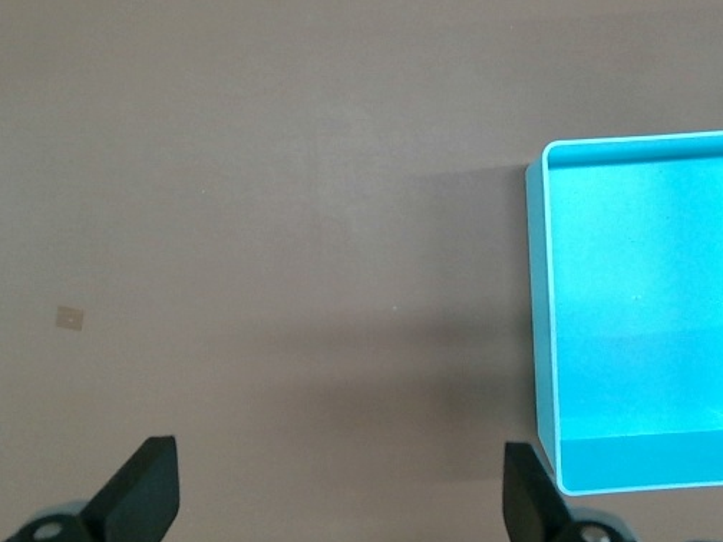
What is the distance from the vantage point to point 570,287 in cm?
58.2

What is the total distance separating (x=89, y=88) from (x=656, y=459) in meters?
0.695

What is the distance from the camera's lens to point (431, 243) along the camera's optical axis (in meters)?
0.587

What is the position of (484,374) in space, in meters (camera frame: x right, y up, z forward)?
(0.132, -0.112, 0.596)

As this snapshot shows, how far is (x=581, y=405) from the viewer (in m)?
0.591

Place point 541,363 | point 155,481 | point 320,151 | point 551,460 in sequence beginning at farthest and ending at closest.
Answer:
point 320,151, point 541,363, point 551,460, point 155,481

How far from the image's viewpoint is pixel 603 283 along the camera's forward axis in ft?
1.901

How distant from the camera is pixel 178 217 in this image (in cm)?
59.9

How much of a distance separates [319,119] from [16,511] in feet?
1.803

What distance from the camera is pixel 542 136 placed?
571mm

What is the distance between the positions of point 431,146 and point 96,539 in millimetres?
515

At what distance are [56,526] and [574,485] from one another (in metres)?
0.496

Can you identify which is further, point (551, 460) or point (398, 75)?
point (398, 75)

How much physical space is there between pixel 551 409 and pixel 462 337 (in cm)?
12.1

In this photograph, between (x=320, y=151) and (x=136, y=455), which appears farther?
(x=320, y=151)

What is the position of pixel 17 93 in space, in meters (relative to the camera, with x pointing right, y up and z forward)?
(-0.368, 0.190, 0.597)

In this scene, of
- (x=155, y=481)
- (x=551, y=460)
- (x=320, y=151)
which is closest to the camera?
(x=155, y=481)

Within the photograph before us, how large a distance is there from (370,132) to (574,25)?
0.788ft

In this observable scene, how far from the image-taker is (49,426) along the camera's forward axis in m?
0.628

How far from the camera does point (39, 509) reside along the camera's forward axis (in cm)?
63.7

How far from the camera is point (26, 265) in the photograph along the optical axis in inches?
24.14

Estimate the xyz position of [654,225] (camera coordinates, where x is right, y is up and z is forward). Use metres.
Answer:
(0.310, 0.048, 0.571)

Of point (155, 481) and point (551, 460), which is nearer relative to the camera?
point (155, 481)
